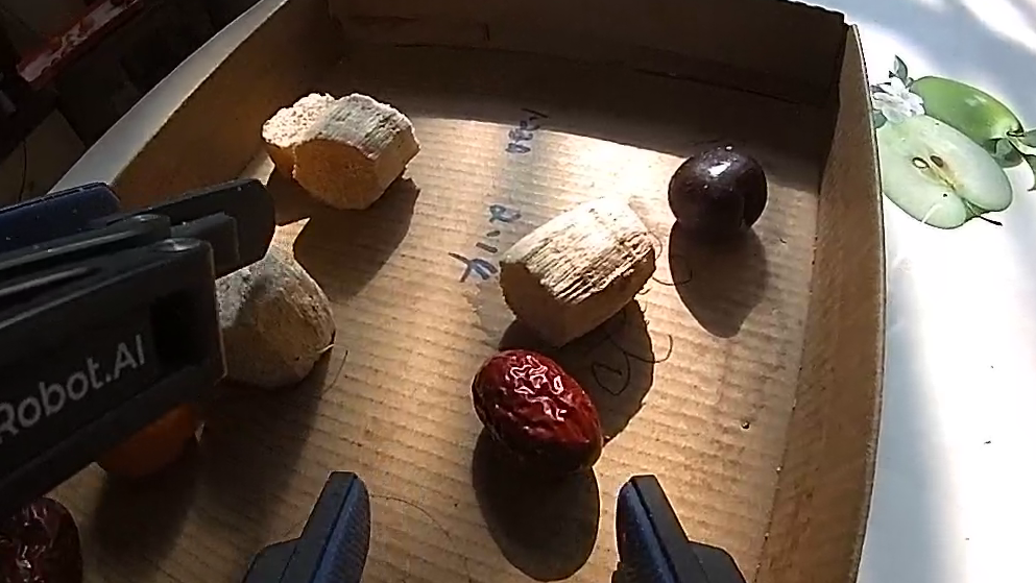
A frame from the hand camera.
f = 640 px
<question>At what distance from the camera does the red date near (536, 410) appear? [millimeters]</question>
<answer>127 millimeters</answer>
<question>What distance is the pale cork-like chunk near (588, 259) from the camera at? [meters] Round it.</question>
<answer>0.14 meters</answer>
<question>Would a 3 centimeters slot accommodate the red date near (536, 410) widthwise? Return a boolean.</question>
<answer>true</answer>
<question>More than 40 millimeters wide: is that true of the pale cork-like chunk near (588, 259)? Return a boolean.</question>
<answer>false</answer>
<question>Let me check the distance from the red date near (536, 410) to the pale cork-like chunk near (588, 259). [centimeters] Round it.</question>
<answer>3 centimeters</answer>
